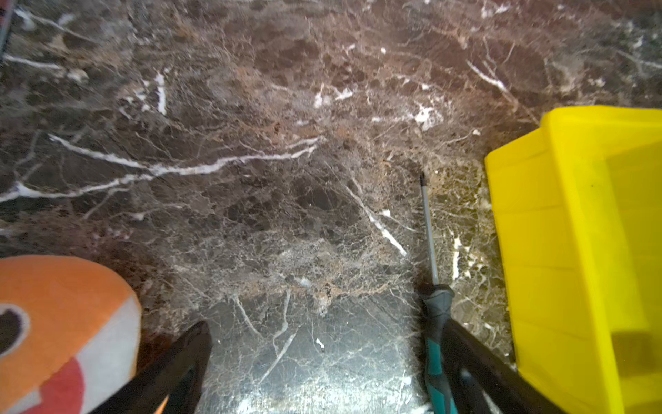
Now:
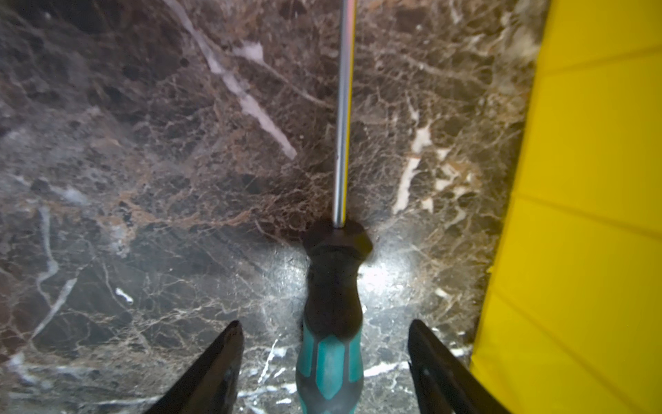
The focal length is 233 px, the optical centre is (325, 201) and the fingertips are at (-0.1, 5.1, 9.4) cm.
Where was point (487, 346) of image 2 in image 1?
[526, 361]
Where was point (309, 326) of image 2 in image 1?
[434, 339]
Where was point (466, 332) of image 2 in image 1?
[509, 353]
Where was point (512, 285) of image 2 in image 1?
[523, 310]
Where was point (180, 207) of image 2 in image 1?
[354, 284]
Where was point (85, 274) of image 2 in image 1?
[301, 330]
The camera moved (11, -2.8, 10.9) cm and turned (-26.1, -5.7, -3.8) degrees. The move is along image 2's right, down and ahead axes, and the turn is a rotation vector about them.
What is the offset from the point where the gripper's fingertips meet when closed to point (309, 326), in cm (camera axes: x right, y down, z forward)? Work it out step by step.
Match in image 1: (434, 339)
Lens distortion: small
With the camera's turn undone = (434, 339) rotated by (26.1, 5.7, 3.8) degrees = (440, 229)
Parallax in x = 440 - 309 = 131 px
Pixels from centre = 440 - 325 = 115 px
Depth = (focal length · move right - pixels from centre · move ahead) / parallax = (233 · 11 - 115 · 10.9) / 131 = (2563 - 1253.5) / 131 = 1309.5 / 131 = 10.0 cm
Right of the camera ≈ -0.7 cm
Down from the camera ≈ 5.0 cm
Offset = (right, down, depth) - fingertips = (-0.7, 5.0, 10.0) - (-0.1, 5.1, 9.4) = (-0.6, -0.1, 0.6) cm
Between the fingers? maybe
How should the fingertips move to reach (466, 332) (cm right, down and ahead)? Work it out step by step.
Match in image 1: (509, 353)
Lens distortion: small
With the camera's turn undone = (509, 353) rotated by (26.1, 5.7, 3.8) degrees = (506, 246)
Parallax in y = 246 - 332 = -86 px
Pixels from centre = 246 - 201 = 45 px
Depth = (focal length · move down - pixels from centre · move ahead) / parallax = (233 · (-2.8) - 45 · 10.9) / (-86) = (-652.4 - 490.5) / (-86) = -1142.9 / (-86) = 13.3 cm
Right of the camera ≈ 8.1 cm
Down from the camera ≈ 7.0 cm
Offset = (right, down, depth) - fingertips = (8.1, 7.0, 13.3) - (-0.1, 5.1, 9.4) = (8.2, 1.9, 3.9) cm
Between the fingers? no
